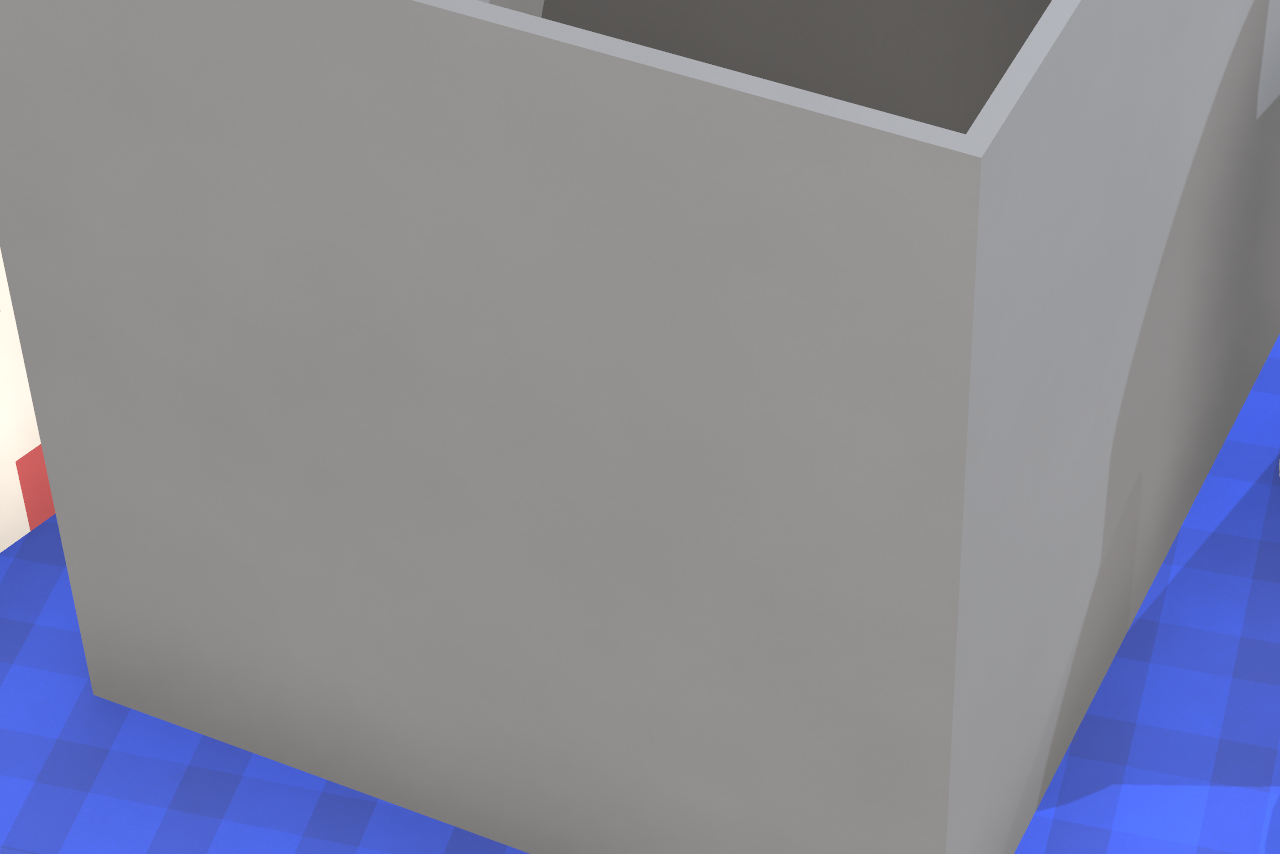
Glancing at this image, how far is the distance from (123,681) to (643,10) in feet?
0.645

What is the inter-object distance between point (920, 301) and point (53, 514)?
29.7 cm

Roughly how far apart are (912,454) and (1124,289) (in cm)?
8.9

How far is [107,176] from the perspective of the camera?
25.38 inches

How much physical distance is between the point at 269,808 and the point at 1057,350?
212 mm

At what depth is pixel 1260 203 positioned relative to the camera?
767mm

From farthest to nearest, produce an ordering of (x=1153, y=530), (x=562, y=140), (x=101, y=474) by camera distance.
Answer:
(x=1153, y=530) > (x=101, y=474) > (x=562, y=140)

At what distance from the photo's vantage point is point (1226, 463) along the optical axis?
806 millimetres

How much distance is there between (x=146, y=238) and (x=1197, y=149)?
208 mm

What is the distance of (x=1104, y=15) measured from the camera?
0.591 meters

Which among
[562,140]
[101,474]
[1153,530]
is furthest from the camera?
[1153,530]

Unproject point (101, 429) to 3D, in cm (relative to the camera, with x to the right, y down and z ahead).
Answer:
(-10.8, 0.1, 69.8)

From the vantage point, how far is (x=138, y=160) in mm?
638

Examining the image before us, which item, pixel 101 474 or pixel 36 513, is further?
pixel 36 513

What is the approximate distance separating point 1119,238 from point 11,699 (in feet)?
0.892

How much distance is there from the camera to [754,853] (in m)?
0.693

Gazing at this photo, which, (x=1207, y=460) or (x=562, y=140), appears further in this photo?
(x=1207, y=460)

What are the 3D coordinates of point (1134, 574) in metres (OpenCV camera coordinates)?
(0.108, 0.032, 0.757)

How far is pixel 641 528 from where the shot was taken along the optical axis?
642 millimetres

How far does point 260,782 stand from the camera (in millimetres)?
745

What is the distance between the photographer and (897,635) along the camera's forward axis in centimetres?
63.0

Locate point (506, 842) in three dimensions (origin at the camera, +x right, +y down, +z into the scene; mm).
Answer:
(-28, 87, 730)
